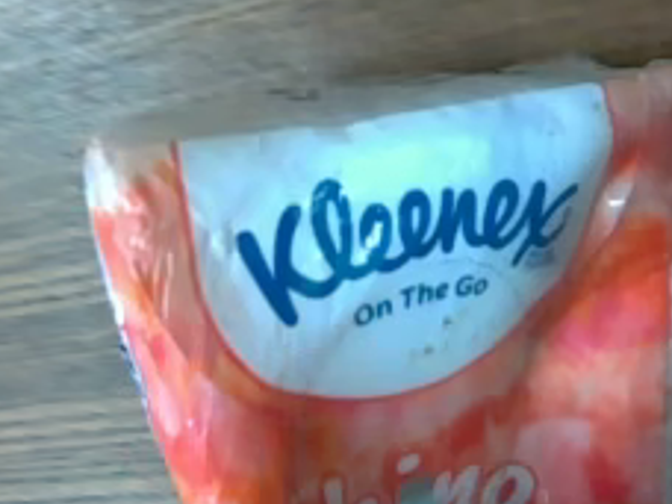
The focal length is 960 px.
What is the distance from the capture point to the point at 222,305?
0.075m

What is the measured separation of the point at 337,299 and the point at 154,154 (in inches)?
0.73

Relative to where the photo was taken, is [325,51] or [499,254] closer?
[499,254]

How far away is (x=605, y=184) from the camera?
0.087m

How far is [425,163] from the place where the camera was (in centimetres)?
7.8

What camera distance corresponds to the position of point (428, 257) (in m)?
0.081

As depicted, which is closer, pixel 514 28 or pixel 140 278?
pixel 140 278

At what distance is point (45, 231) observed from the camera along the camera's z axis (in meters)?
0.131

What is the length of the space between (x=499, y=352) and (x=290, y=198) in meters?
0.026

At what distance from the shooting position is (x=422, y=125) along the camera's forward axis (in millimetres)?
78

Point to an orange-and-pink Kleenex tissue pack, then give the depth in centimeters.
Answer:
[411,399], 8.4 centimeters

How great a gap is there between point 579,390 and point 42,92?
3.07 inches

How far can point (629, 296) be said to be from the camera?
0.090 m

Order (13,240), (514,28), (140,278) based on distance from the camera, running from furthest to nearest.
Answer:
1. (13,240)
2. (514,28)
3. (140,278)

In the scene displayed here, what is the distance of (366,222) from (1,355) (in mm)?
82

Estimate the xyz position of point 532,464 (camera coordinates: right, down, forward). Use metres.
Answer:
(0.019, 0.020, 0.092)

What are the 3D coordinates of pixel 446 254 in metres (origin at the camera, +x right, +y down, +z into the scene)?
(0.009, 0.000, 0.081)

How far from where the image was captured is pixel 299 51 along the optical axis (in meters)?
0.114
